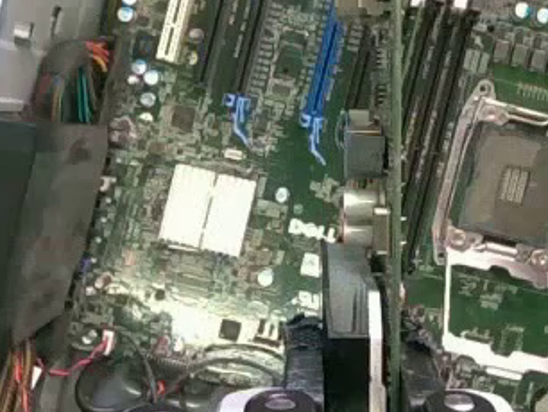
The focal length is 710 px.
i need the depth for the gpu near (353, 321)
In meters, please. 0.139
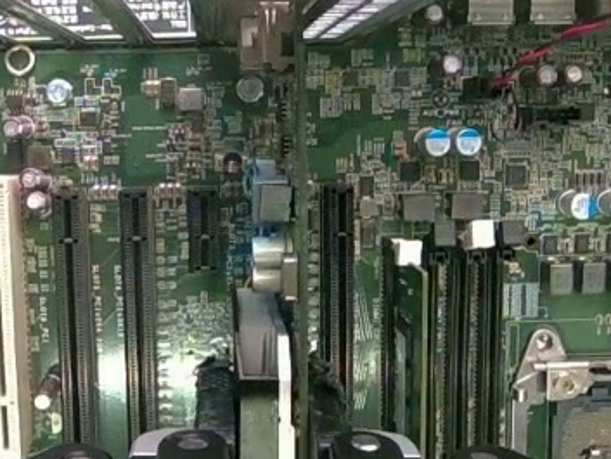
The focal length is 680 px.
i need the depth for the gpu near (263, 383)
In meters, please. 0.138
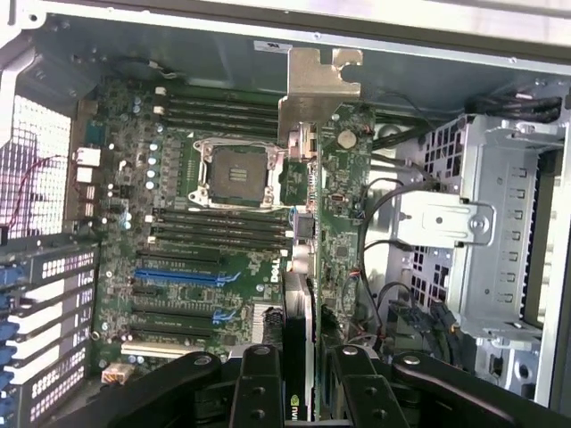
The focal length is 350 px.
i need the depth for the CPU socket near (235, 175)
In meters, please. 0.380
